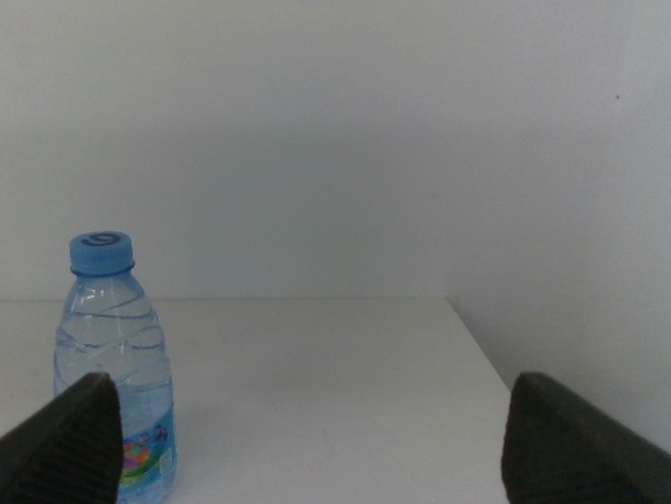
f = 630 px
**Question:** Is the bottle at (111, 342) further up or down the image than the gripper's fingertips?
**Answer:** The bottle at (111, 342) is further up in the image.

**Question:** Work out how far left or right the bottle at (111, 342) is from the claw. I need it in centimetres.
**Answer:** About 9.3 centimetres left.

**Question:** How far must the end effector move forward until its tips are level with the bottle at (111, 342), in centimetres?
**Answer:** 18.7 centimetres forward.

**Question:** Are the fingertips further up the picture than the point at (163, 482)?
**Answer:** Yes.

